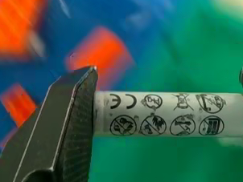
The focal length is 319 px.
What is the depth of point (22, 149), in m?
0.063
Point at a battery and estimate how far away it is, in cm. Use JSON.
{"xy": [170, 115], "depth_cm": 9.4}
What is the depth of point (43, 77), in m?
0.203
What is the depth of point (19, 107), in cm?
18.9
